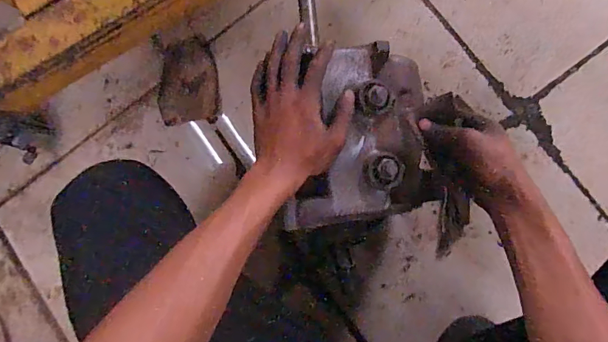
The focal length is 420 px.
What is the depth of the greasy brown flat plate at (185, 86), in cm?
70.4
